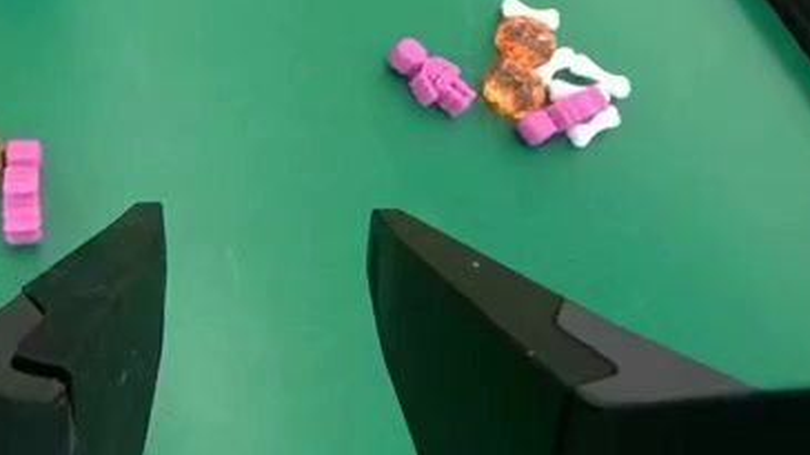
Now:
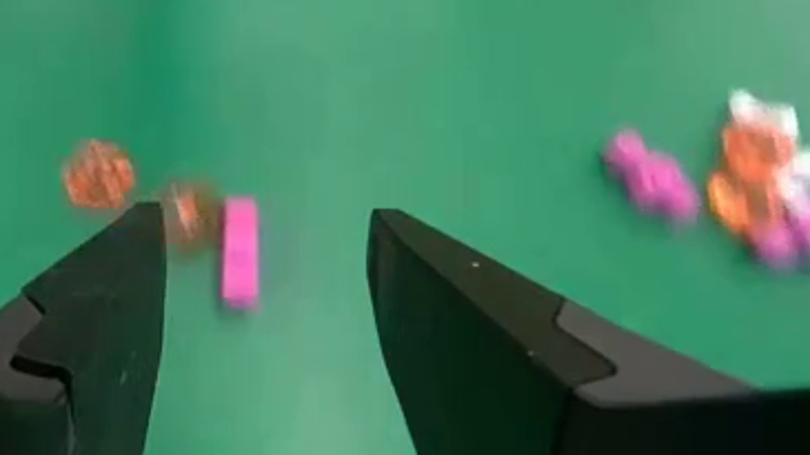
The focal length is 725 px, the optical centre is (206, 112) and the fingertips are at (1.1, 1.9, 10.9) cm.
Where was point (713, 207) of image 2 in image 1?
[487, 103]
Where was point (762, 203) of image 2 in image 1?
[528, 96]
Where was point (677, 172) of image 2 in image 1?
[455, 73]
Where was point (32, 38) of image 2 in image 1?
out of view
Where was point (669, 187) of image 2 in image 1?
[447, 88]
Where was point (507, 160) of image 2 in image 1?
[295, 72]
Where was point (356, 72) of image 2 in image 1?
out of view
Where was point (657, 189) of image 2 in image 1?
[438, 90]
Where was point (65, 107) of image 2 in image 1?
out of view
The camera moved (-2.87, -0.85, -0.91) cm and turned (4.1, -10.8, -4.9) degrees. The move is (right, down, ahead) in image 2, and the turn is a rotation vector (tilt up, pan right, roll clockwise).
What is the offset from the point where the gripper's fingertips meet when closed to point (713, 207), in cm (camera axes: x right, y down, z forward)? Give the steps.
In image 1: (487, 103)
Lens distortion: too large to triangulate
Depth by eye: about 26.6 cm
Right of the camera: about 18.8 cm
Down from the camera: about 3.5 cm
From the fingertips = (right, down, depth) - fingertips = (18.8, 3.5, 26.6) - (1.1, 1.9, 10.9) = (17.7, 1.6, 15.7) cm
Between the fingers? no
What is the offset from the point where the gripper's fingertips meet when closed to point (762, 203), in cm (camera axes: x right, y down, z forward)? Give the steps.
In image 1: (528, 96)
Lens distortion: too large to triangulate
Depth by eye: about 26.1 cm
Right of the camera: about 20.3 cm
Down from the camera: about 3.3 cm
From the fingertips = (right, down, depth) - fingertips = (20.3, 3.3, 26.1) - (1.1, 1.9, 10.9) = (19.2, 1.4, 15.2) cm
Between the fingers? no
